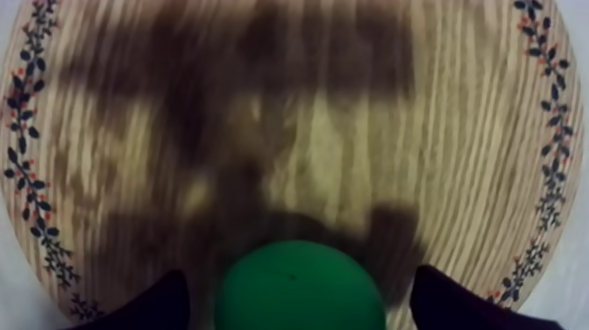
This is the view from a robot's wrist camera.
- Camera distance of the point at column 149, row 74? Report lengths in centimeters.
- 11.0 cm
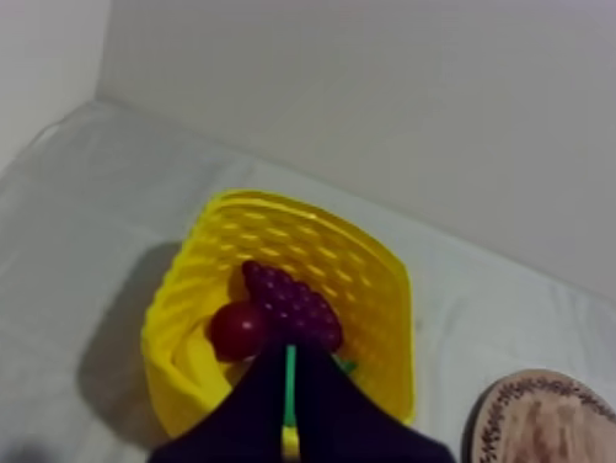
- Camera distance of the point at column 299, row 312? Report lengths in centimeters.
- 41.6 cm
